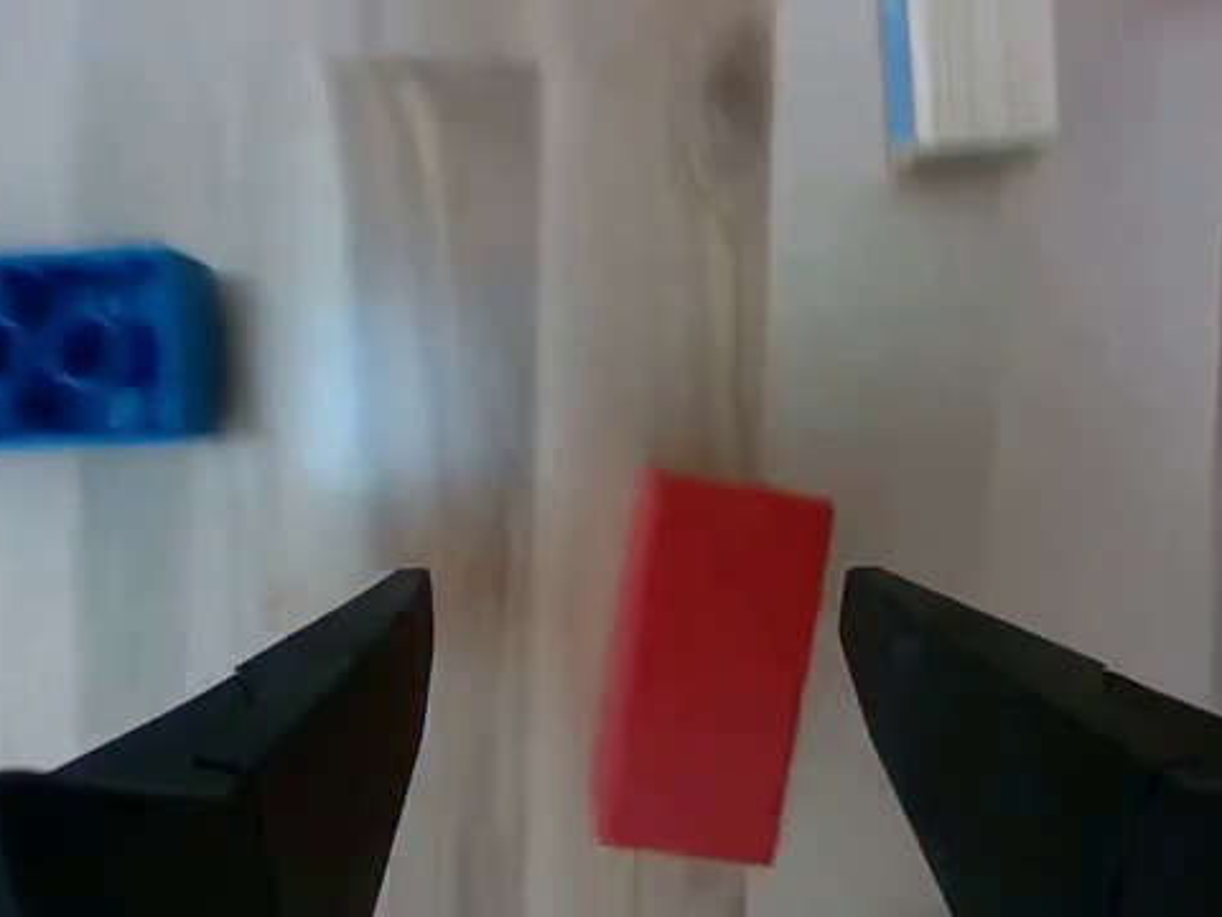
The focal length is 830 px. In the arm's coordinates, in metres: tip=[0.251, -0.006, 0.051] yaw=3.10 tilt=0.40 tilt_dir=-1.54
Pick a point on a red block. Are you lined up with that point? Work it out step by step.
Red block: pixel (731, 543)
Going straight down, the gripper lands at: (628, 592)
Offset right in the image ≈ 0.017 m
Offset up in the image ≈ 0.008 m
Image right, in the arm's axes = (cos(yaw), sin(yaw)) = (cos(3.10), sin(3.10)) = (-0.999, 0.042)
Image up, in the arm's axes = (-sin(yaw), cos(yaw)) = (-0.042, -0.999)
Move = offset right × image right + offset up × image up = 0.017 × (-0.999, 0.042) + 0.008 × (-0.042, -0.999) = (-0.017, -0.007) m
New position = tip + move = (0.251, -0.006) + (-0.017, -0.007) = (0.234, -0.013) m
Distance to move = √((-0.017)² + (-0.007)²) = 0.018 m
Lined up (within 0.02 m)? 0.018 < 0.02, so yes
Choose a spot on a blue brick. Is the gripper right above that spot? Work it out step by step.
Blue brick: pixel (24, 347)
Going straight down, the gripper lands at: (628, 592)
Offset right in the image ≈ -0.100 m
Offset up in the image ≈ 0.041 m
Image right, in the arm's axes = (cos(yaw), sin(yaw)) = (cos(3.10), sin(3.10)) = (-0.999, 0.042)
Image up, in the arm's axes = (-sin(yaw), cos(yaw)) = (-0.042, -0.999)
Move = offset right × image right + offset up × image up = -0.100 × (-0.999, 0.042) + 0.041 × (-0.042, -0.999) = (0.098, -0.045) m
New position = tip + move = (0.251, -0.006) + (0.098, -0.045) = (0.349, -0.051) m
Distance to move = √(0.098² + (-0.045)²) = 0.108 m
Lined up (within 0.02 m)? 0.108 ≥ 0.02, so no
